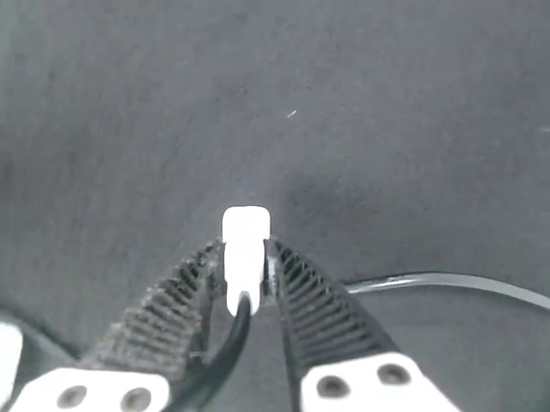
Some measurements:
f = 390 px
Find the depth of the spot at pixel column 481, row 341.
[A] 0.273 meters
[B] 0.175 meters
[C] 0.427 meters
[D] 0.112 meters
B
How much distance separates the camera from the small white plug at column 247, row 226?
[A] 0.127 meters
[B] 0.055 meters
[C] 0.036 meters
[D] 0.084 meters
A
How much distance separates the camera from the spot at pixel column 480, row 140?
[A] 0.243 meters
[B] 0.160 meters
B
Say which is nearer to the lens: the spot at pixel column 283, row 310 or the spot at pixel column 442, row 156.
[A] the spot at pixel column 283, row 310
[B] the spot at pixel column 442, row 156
A
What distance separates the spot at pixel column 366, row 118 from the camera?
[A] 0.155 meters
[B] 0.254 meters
A
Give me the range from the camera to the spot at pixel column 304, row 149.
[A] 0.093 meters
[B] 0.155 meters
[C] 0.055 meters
B
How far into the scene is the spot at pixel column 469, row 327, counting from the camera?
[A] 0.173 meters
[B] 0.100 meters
A
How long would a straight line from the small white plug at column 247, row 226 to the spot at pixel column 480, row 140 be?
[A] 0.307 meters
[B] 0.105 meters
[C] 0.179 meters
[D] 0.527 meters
B
